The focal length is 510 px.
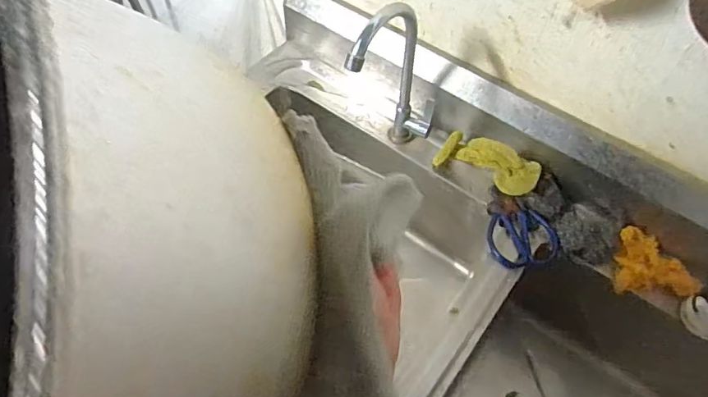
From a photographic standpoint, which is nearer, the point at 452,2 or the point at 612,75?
the point at 612,75

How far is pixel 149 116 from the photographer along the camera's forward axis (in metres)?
0.191

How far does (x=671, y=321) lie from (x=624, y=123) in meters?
0.303

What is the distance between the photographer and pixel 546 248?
0.804 metres

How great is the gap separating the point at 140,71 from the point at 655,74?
26.37 inches

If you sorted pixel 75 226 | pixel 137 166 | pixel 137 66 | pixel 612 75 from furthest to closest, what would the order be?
1. pixel 612 75
2. pixel 137 66
3. pixel 137 166
4. pixel 75 226

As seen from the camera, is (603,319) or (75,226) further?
(603,319)

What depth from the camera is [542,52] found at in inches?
28.79

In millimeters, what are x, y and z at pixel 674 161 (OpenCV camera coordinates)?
(447, -51, 709)

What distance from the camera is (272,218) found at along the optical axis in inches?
8.97

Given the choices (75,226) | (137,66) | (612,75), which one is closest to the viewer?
(75,226)

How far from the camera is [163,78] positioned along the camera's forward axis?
20.5 cm

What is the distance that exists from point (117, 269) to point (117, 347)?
0.078 feet

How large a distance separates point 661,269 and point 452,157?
0.355m

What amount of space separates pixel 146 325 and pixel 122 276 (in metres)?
0.018

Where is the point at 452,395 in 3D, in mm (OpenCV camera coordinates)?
(169, 339, 893)

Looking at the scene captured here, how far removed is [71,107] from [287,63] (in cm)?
87.8

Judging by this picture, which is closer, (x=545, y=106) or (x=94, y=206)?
(x=94, y=206)

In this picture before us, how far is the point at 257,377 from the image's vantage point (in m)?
0.218

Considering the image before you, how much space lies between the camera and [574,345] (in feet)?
2.989

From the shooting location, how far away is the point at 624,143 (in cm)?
73.6

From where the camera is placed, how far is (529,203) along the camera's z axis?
32.95 inches

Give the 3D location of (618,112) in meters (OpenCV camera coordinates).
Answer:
(0.376, -0.122, 0.719)
